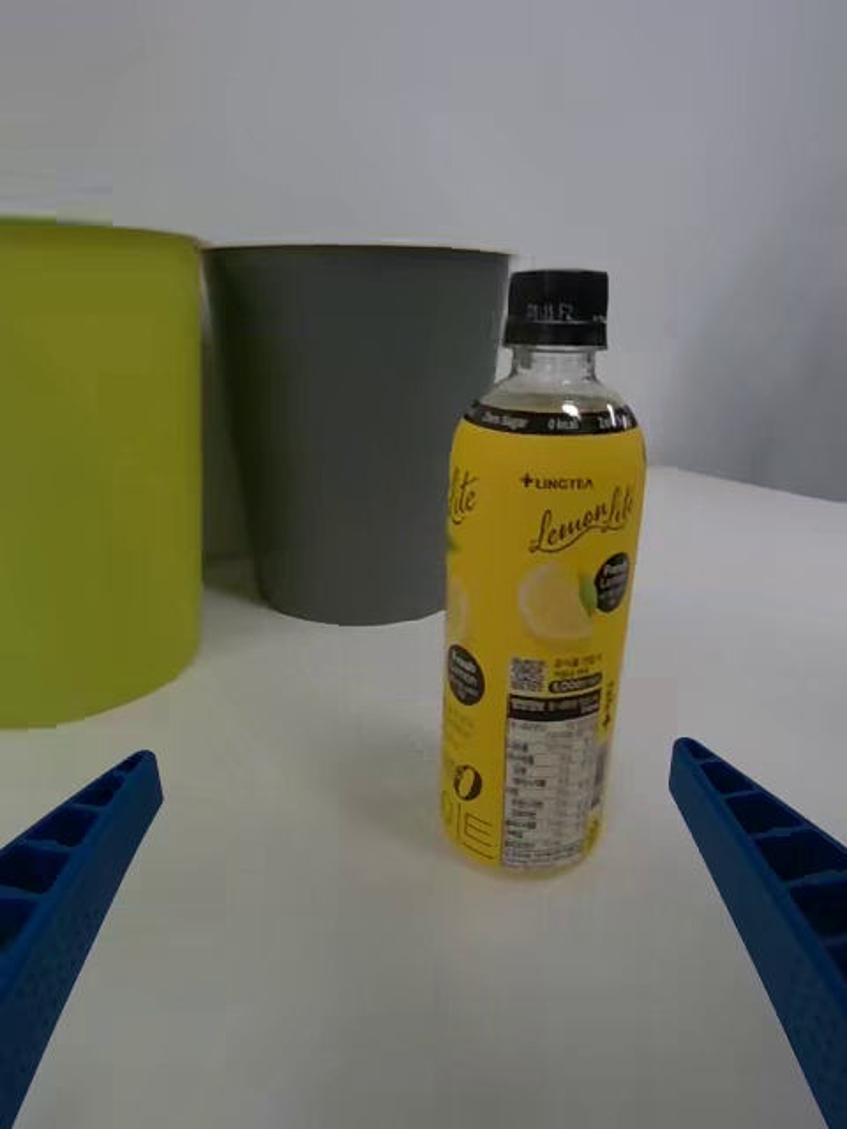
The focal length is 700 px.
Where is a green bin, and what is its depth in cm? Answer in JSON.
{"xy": [89, 470], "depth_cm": 31.4}
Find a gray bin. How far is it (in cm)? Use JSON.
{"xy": [353, 433], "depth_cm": 40.9}
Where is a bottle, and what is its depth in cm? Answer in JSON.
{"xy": [539, 583], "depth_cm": 21.0}
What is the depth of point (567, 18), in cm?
61.5
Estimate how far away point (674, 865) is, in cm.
26.1
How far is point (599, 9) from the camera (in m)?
0.63
